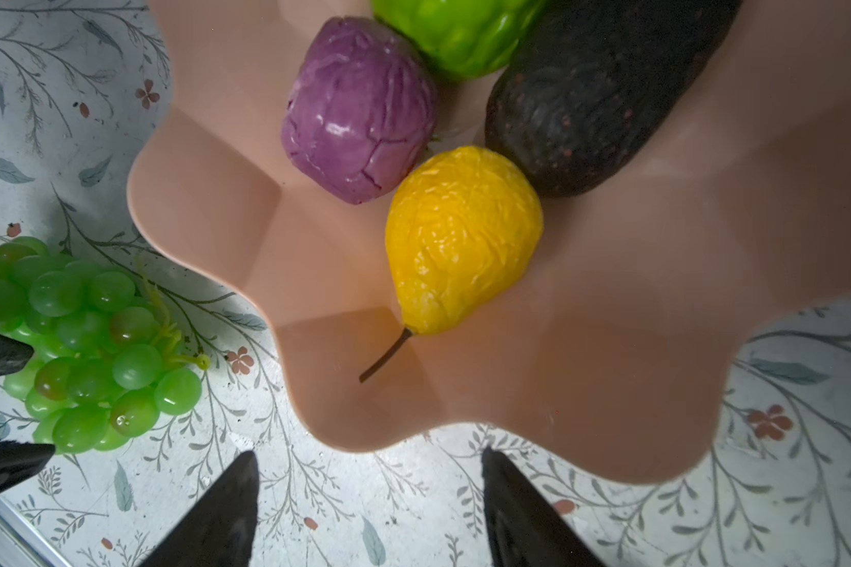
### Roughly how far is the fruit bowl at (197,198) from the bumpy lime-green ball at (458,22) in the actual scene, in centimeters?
10.6 centimeters

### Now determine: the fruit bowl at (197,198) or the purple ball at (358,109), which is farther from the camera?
The fruit bowl

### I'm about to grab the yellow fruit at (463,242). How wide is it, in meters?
0.052 meters

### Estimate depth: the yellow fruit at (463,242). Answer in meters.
0.104 meters

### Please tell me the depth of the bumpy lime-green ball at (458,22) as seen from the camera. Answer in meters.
0.105 meters

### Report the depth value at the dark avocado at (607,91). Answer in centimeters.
9.9 centimeters

